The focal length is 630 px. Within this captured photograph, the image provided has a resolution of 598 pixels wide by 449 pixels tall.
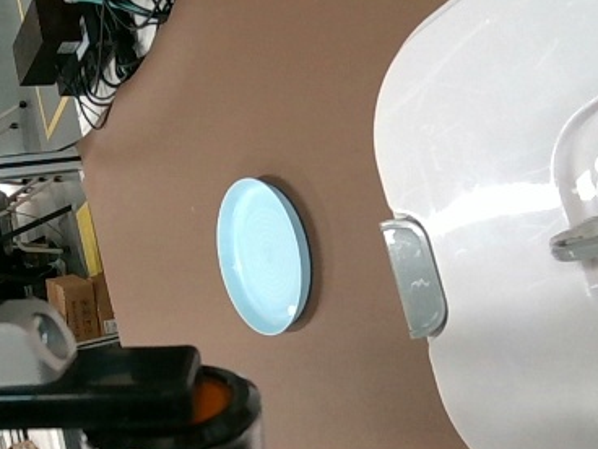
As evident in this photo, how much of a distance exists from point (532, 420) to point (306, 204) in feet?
1.34

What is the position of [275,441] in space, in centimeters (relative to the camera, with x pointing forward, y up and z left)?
(79.3, -27.9, 3.1)

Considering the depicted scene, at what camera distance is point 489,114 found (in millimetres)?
288

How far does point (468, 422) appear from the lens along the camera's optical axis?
321 millimetres

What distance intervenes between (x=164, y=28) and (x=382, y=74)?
0.45 m

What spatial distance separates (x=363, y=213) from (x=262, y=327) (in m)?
0.23

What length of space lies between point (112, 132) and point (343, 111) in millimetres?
659

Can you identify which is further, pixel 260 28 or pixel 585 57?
pixel 260 28

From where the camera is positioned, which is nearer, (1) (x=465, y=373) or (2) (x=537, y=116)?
(2) (x=537, y=116)

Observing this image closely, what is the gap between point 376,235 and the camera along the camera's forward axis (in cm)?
58.8

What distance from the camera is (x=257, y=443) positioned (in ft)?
0.73

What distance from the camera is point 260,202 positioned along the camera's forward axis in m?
0.73

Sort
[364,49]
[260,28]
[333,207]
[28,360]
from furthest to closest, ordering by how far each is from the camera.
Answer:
[260,28], [333,207], [364,49], [28,360]

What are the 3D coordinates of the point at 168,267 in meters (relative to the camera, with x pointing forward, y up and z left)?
(1.009, -0.070, 0.213)

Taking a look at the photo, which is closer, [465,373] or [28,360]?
[28,360]

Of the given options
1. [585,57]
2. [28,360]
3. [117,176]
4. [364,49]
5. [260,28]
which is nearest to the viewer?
[28,360]

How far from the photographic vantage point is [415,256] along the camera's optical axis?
33.1 cm

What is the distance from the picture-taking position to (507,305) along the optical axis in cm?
29.3

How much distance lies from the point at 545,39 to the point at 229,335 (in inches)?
26.41

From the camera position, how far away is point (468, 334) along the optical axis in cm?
31.3

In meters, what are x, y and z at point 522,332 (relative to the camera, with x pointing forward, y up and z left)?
(0.288, -0.049, -0.100)

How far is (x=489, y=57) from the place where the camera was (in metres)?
0.28

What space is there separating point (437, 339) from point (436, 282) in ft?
0.10
